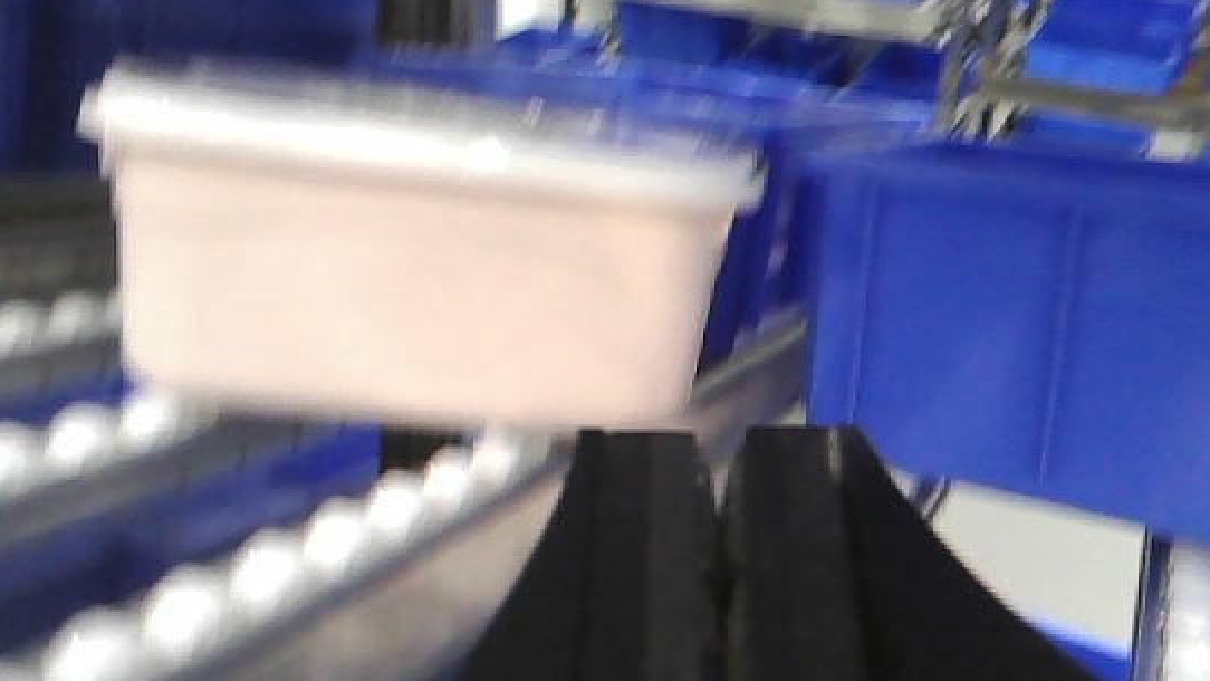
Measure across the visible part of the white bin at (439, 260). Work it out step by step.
Real size ~ 27.3 cm
Edges: (119, 226), (711, 290)
Size in the image = sqrt((711 - 119)**2 + (290 - 226)**2) = 595 px
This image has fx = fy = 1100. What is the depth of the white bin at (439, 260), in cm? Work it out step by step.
Depth = focal length * real size / size in the image = 1100 * 27.3 / 595 = 50.5 cm
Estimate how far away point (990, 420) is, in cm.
57.5
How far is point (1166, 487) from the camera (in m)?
0.545
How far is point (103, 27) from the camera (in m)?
0.809
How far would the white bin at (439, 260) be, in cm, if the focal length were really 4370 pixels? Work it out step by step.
Depth = focal length * real size / size in the image = 4370 * 27.3 / 595 = 200.5 cm
